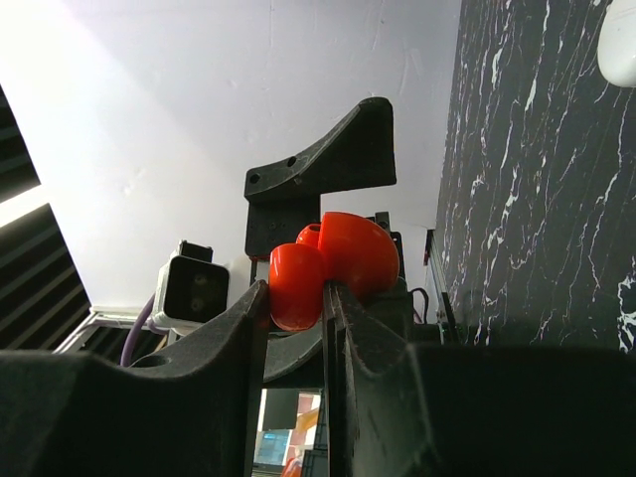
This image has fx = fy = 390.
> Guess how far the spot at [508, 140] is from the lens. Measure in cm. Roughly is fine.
About 38 cm.
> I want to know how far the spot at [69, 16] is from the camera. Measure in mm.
About 740 mm.
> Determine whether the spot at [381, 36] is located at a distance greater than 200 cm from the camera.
No.
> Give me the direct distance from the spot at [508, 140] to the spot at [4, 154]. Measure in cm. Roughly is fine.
About 243 cm.
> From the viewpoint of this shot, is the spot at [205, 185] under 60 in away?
Yes.
